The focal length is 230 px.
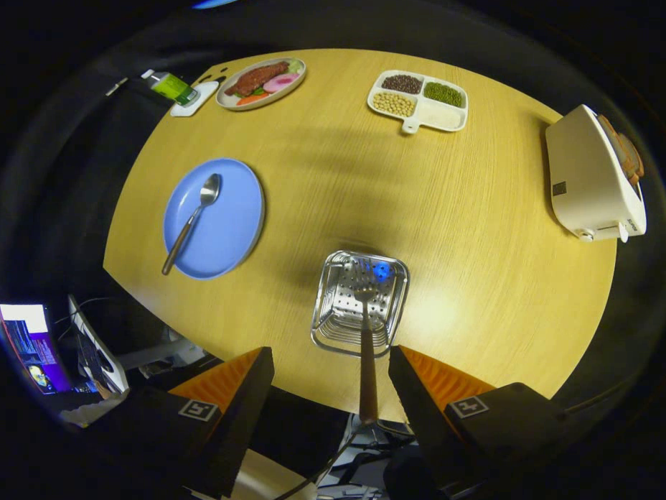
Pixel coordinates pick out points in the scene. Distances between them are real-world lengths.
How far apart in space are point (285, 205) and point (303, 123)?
0.166m

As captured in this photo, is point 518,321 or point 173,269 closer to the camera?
point 518,321

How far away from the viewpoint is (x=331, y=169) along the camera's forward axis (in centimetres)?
31.3

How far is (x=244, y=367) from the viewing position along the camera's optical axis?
0.355 ft

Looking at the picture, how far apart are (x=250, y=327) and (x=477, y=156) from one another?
444mm

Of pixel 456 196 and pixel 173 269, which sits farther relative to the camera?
pixel 173 269

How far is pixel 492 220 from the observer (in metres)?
0.261

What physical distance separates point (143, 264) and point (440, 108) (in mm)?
635

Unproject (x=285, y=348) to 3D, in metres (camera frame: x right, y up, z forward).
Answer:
(-0.068, -0.158, 0.301)

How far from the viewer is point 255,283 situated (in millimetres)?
318

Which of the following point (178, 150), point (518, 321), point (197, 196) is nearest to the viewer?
point (518, 321)

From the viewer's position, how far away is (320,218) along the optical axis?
309 mm

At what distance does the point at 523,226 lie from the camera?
0.816 feet

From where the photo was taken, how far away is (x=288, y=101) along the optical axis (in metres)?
0.346

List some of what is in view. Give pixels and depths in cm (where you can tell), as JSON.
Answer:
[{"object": "green bottle", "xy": [172, 86]}, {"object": "metal spoon", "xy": [191, 220], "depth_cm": 33.0}, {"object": "white toaster", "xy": [593, 174]}, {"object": "fork", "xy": [367, 353]}, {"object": "lit screen", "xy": [29, 343]}, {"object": "wire cutlery holder", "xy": [341, 311]}]

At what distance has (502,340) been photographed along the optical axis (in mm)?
238

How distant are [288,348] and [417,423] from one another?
254mm

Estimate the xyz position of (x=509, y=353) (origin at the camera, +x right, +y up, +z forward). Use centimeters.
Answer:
(25.3, -16.4, 23.2)
